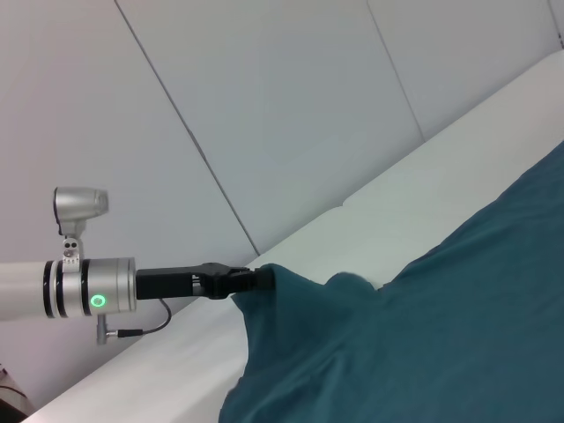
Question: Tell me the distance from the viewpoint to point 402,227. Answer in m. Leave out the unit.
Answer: 0.698

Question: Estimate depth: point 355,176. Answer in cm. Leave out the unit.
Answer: 94.8

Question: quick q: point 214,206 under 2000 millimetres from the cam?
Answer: yep

